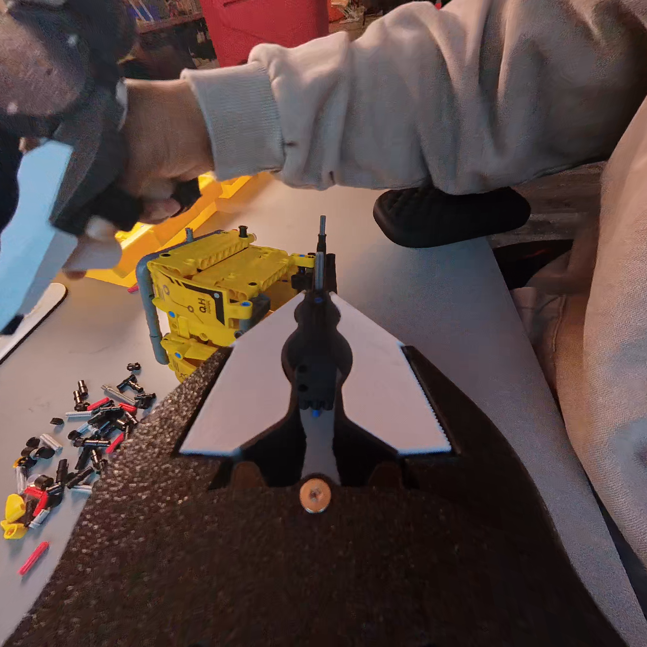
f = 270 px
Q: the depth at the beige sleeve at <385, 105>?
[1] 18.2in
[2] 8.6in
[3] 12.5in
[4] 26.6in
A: [2]
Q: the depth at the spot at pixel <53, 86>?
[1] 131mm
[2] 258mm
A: [1]
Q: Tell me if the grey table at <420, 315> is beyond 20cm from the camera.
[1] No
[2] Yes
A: [2]
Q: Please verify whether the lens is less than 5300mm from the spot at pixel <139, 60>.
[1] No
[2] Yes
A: [2]
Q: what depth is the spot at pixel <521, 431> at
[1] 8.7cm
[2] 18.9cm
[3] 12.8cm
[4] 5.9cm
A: [2]
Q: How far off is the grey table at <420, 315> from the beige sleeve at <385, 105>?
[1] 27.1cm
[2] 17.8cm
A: [2]
